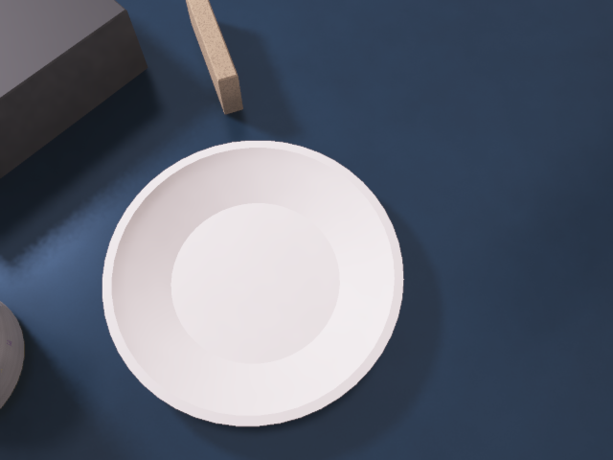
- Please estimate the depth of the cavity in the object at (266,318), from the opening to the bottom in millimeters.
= 15
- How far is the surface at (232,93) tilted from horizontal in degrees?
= 90
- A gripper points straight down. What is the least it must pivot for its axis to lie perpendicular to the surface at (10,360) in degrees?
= 90
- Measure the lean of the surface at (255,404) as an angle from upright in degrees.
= 58
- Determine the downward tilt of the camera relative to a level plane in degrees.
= 67
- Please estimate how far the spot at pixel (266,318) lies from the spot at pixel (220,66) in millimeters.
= 139
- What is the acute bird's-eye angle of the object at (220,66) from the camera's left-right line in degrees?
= 70
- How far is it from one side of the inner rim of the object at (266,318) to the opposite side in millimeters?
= 140
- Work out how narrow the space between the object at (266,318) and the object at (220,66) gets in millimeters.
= 30
